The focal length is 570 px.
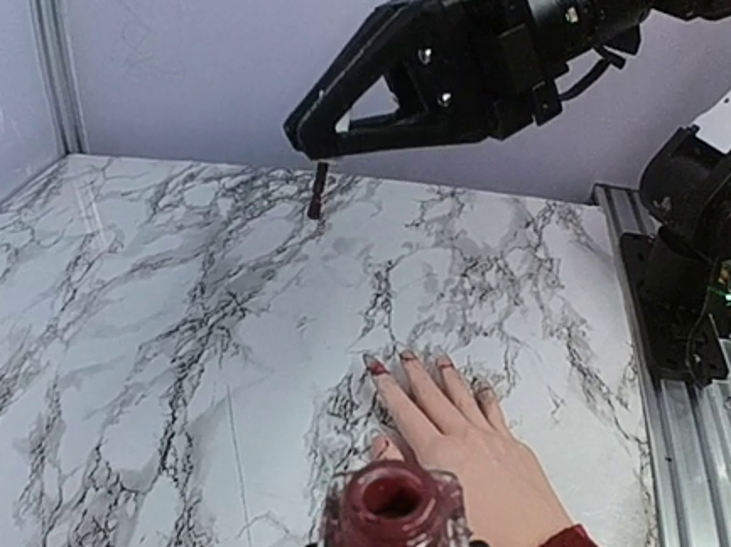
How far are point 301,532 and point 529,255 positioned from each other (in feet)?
1.088

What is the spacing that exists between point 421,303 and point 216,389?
0.582 ft

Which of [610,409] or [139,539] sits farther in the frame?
[610,409]

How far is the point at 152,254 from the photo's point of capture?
1.715ft

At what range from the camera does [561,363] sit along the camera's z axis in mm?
405

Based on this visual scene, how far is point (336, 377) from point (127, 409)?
0.152m

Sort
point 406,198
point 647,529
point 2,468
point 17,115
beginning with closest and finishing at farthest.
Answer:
point 647,529 < point 2,468 < point 406,198 < point 17,115

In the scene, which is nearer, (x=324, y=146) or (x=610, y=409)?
(x=324, y=146)

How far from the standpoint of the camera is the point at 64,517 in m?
0.298

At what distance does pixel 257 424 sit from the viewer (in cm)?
36.5

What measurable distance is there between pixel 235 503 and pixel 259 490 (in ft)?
0.056

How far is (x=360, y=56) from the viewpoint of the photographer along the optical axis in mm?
228

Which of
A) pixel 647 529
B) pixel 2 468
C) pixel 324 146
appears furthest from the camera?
pixel 2 468

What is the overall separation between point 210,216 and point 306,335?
21.3cm

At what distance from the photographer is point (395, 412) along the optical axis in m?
0.346

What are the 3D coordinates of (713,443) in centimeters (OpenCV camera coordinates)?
(24.5, 12.1, 34.0)

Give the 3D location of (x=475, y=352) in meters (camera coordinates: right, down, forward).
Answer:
(0.082, 0.059, 0.418)

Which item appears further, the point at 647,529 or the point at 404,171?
the point at 404,171

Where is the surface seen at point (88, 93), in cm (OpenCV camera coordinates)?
(-39.7, -25.5, 72.3)

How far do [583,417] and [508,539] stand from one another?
13.7 centimetres

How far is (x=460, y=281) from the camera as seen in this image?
486mm

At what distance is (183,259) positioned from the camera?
0.517m

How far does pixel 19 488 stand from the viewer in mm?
310
